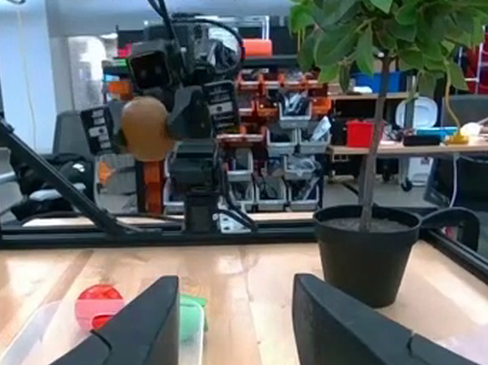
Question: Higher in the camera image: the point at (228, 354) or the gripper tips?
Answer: the gripper tips

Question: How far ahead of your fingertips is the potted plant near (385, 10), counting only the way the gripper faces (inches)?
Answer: 11.7 inches

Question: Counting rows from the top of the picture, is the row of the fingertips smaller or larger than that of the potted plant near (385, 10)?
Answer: larger

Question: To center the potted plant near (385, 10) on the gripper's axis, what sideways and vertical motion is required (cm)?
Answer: 14.2 centimetres right / 7.9 centimetres up

